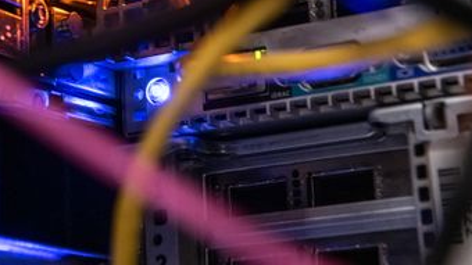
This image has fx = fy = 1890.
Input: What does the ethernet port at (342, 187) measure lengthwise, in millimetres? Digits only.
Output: 17
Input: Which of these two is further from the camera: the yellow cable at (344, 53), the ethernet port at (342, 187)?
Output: ethernet port
